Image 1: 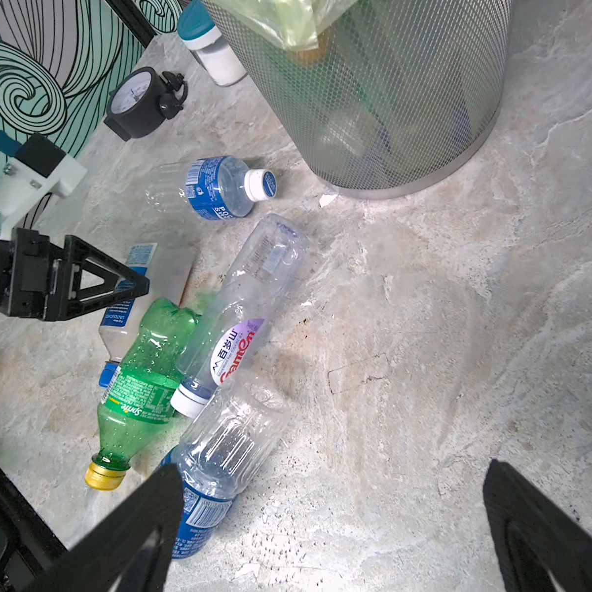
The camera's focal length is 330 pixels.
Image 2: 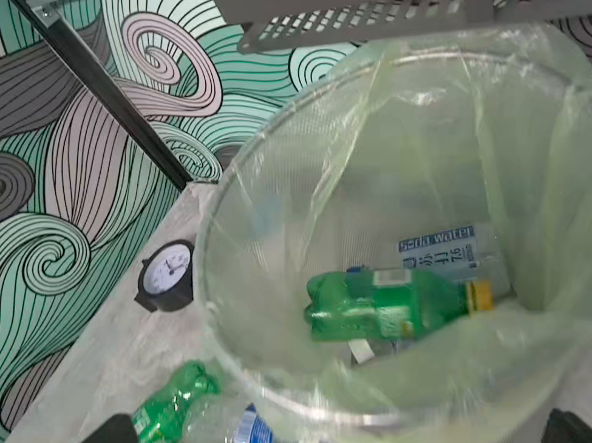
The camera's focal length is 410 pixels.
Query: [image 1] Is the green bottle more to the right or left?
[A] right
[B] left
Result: B
